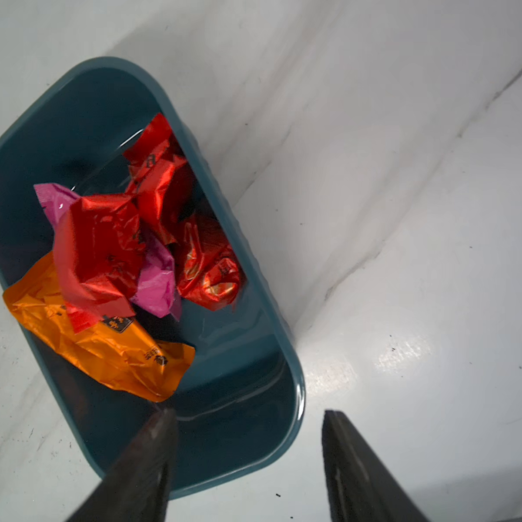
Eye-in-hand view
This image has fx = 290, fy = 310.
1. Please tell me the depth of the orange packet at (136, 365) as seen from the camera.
That's 0.212 meters.
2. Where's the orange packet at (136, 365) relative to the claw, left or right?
Left for the orange packet at (136, 365).
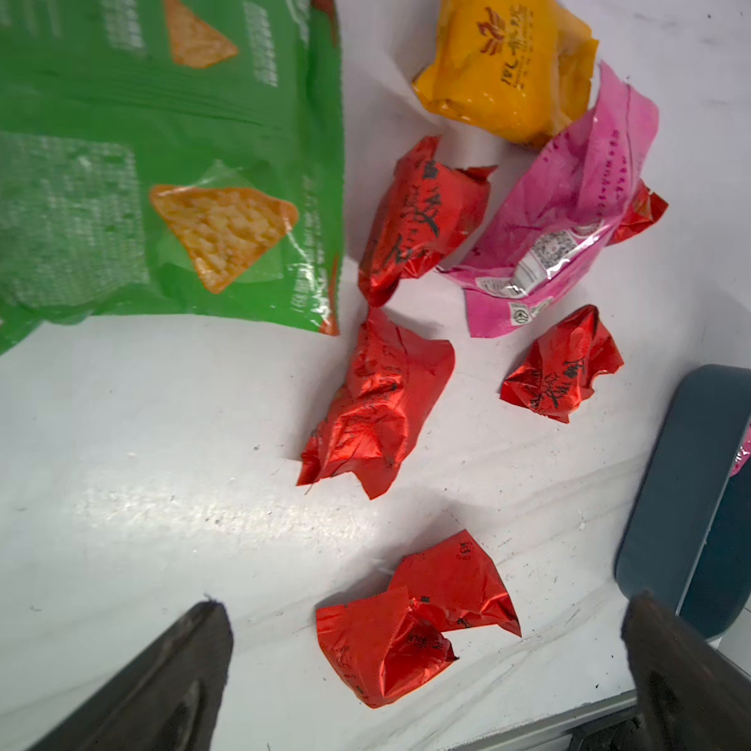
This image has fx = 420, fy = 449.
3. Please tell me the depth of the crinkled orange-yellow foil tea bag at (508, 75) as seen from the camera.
That's 0.182 meters.
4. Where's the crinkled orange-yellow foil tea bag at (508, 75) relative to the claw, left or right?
Right for the crinkled orange-yellow foil tea bag at (508, 75).
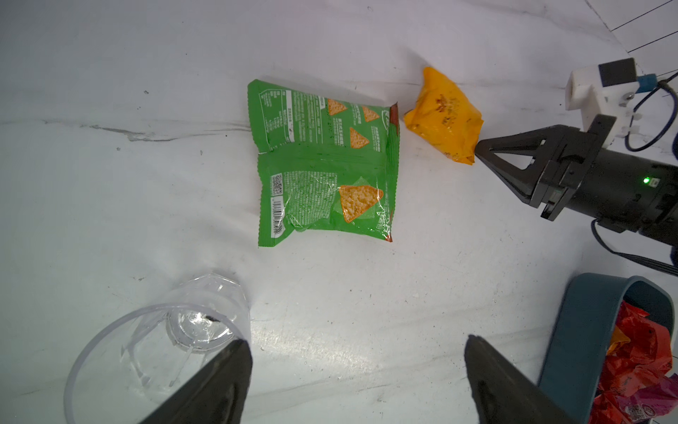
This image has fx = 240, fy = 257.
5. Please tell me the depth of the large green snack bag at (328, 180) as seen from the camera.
That's 0.195 meters.
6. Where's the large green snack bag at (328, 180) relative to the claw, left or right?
Left for the large green snack bag at (328, 180).
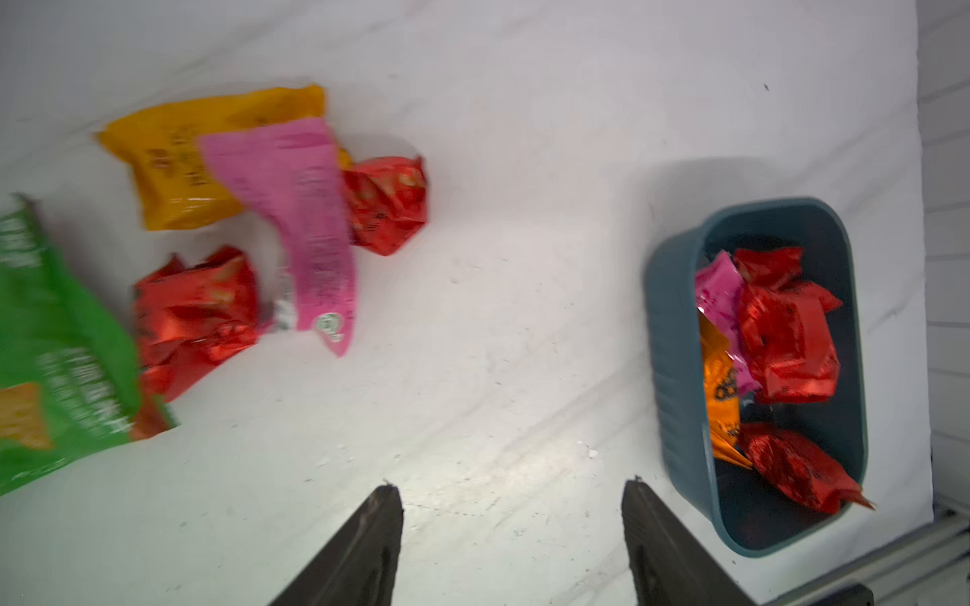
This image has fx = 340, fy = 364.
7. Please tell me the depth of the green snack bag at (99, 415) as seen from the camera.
That's 0.169 meters.
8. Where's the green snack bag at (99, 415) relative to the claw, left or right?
Left for the green snack bag at (99, 415).
